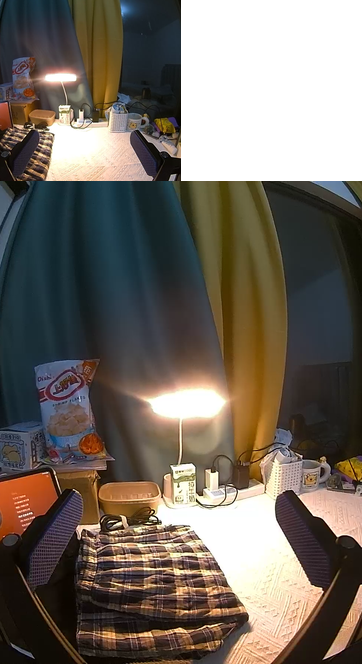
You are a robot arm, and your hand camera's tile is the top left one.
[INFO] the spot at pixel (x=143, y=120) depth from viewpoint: 22 in.
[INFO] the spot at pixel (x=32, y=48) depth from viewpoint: 24 in.
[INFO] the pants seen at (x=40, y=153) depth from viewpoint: 13 in.
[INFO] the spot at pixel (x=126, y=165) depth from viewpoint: 13 in.
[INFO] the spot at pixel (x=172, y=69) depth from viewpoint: 29 in.
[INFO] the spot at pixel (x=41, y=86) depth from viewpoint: 26 in.
